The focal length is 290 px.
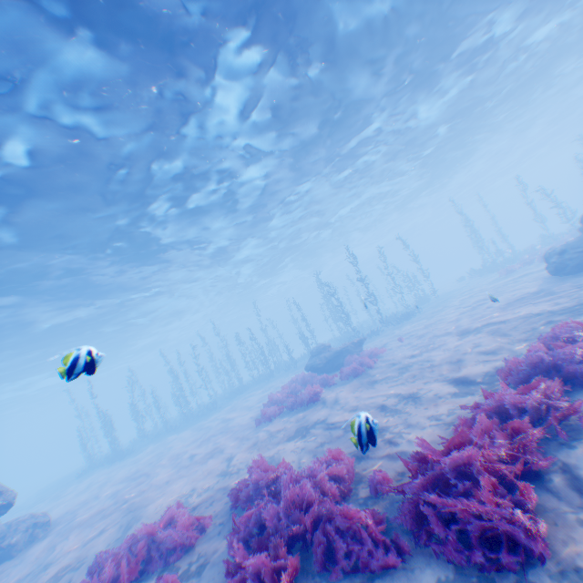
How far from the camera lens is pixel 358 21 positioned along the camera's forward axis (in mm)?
11359

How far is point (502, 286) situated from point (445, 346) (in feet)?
33.9

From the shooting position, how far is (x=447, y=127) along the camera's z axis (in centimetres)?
2417

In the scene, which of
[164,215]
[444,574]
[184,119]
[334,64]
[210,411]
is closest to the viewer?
[444,574]

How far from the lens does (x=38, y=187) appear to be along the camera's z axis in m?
11.8

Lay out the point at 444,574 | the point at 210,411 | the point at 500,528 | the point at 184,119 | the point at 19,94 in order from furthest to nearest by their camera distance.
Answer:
the point at 210,411, the point at 184,119, the point at 19,94, the point at 444,574, the point at 500,528

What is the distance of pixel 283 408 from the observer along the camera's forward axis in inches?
554

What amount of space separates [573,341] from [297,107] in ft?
46.0

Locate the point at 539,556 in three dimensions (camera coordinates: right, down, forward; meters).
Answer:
(2.31, 2.46, 2.71)

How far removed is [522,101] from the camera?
26.2m

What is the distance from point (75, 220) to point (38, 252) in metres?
3.19

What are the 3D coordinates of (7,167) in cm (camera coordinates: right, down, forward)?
(-1014, -444, 1041)

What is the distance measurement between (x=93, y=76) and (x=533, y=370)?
13.9m

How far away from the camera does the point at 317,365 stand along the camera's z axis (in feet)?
57.2

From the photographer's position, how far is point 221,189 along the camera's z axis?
17641 millimetres

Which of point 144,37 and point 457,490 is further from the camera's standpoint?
point 144,37

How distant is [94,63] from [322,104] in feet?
32.8

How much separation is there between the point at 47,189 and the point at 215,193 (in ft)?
26.5

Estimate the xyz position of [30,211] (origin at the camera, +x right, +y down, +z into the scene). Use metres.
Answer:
(-11.39, -3.48, 12.72)

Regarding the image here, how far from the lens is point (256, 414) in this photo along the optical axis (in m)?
15.9

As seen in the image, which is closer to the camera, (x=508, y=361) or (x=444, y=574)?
(x=444, y=574)

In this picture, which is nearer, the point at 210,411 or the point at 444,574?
the point at 444,574

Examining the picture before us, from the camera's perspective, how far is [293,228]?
97.7ft
